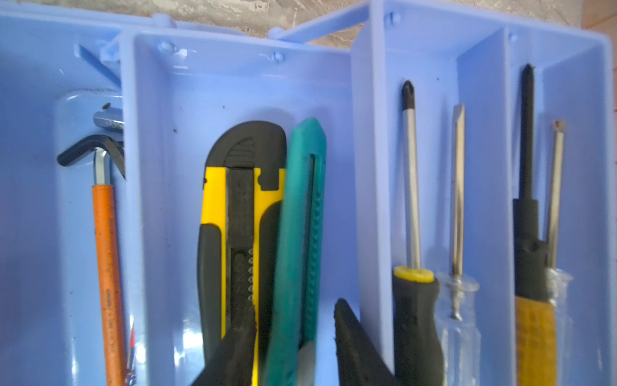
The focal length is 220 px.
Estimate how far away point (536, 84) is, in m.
0.112
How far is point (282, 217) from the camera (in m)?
0.098
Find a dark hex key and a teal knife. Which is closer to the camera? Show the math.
Dark hex key: pixel (84, 150), depth ≈ 15.3 cm
Teal knife: pixel (304, 206), depth ≈ 9.8 cm
Depths: 9.8 < 15.3
Closer to the camera: teal knife
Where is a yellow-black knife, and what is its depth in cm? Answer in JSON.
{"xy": [240, 187], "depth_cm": 9.5}
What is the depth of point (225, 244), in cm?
9.5
